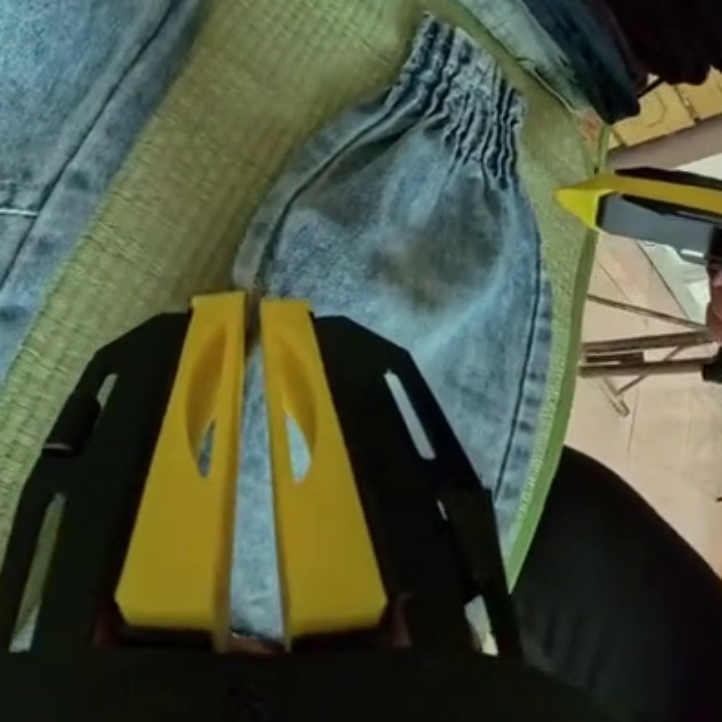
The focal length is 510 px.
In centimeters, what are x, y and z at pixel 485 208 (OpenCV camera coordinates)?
(10.5, -12.2, 40.8)

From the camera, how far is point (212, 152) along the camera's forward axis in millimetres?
296

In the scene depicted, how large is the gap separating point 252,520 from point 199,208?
0.610 feet

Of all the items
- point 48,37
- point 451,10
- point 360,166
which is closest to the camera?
point 48,37

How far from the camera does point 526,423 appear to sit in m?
0.423

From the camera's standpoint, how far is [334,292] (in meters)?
0.316

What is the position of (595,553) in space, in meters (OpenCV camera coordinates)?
(0.233, 0.186, 0.466)

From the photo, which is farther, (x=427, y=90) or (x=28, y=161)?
(x=427, y=90)

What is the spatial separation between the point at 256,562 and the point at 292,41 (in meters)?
0.359

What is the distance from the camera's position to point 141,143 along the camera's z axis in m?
0.268

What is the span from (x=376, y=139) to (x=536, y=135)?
0.240m

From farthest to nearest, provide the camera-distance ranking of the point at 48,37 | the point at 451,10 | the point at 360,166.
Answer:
the point at 451,10, the point at 360,166, the point at 48,37

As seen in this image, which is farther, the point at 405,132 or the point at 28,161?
the point at 405,132

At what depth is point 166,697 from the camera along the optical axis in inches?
1.92

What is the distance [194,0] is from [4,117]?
16.0 centimetres

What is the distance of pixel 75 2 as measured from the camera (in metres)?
0.228

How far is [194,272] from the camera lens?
288 millimetres

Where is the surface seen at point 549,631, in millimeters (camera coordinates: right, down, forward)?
(184, 250, 436)

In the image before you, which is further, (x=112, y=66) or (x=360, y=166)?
(x=360, y=166)

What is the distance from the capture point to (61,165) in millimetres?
237

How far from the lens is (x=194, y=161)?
11.37 inches

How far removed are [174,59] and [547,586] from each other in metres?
0.525

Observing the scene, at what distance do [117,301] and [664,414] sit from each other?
9.632ft
